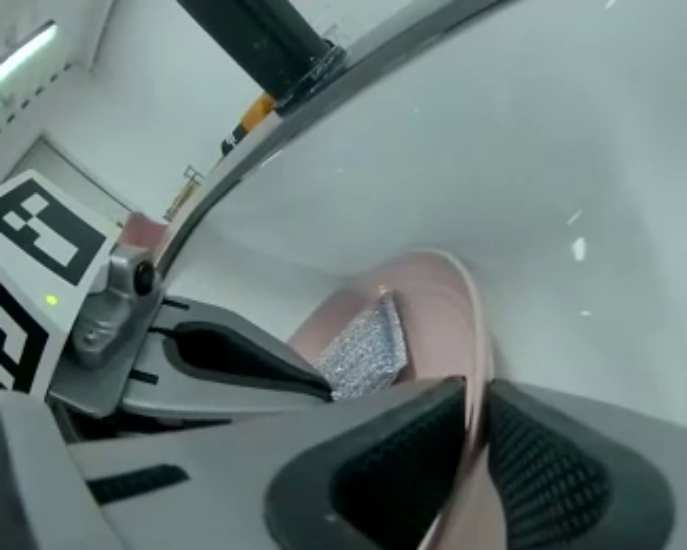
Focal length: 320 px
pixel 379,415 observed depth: 0.087 m.
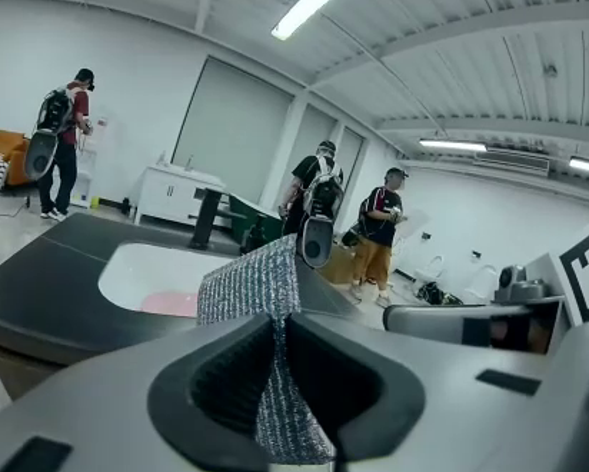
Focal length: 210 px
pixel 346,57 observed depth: 2.262 m.
